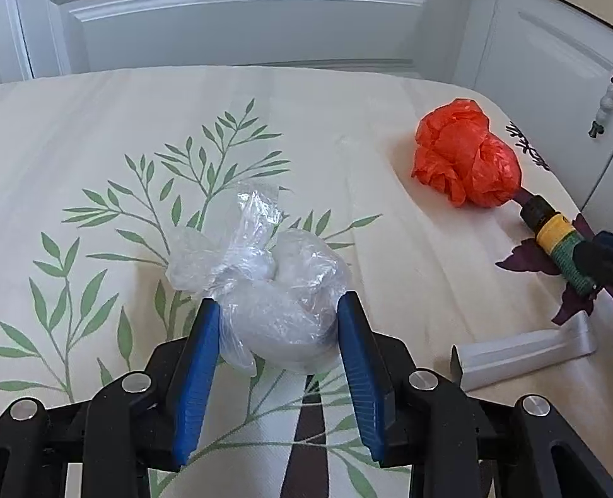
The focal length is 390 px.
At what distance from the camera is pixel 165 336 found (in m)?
0.15

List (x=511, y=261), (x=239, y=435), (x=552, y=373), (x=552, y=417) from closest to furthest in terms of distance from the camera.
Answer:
(x=552, y=417) < (x=239, y=435) < (x=552, y=373) < (x=511, y=261)

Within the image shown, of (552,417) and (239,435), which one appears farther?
(239,435)

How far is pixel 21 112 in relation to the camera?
0.856ft

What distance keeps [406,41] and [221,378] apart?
2.271 feet

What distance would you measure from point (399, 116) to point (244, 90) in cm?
12.9

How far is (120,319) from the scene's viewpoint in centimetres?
15.1

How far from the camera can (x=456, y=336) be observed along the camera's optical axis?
0.16m

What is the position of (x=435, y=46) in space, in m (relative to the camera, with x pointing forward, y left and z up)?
(0.661, -0.264, 0.392)

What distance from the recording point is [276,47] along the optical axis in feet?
1.85

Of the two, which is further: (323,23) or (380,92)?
(323,23)

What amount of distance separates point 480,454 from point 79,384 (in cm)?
14.0

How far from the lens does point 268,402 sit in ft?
0.45

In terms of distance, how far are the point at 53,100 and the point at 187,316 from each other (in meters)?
0.26

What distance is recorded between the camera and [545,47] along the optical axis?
0.49 meters

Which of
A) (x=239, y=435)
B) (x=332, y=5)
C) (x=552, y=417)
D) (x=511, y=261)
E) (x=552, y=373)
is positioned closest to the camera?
(x=552, y=417)

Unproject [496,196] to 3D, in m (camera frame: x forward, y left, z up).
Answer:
(0.206, -0.112, 0.028)

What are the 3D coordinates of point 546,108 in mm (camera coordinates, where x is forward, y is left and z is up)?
(535, -414, 226)

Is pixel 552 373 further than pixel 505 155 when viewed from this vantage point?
No

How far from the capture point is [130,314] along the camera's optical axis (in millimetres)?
153

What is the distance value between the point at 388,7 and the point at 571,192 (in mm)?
446

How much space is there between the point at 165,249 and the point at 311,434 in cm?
10.9

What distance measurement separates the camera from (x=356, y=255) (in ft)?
0.62
